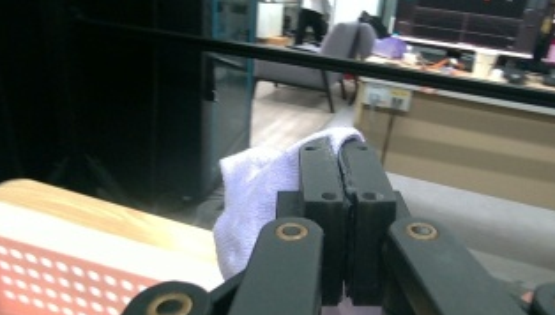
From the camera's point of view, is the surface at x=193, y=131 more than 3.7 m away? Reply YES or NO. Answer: NO
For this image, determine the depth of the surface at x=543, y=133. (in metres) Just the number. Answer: 1.243
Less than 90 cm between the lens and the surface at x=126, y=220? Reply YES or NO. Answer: YES
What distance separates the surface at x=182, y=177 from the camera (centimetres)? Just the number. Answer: 162.2
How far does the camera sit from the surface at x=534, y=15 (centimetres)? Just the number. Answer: 143.1
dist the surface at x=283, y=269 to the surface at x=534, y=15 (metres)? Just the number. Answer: 1.800
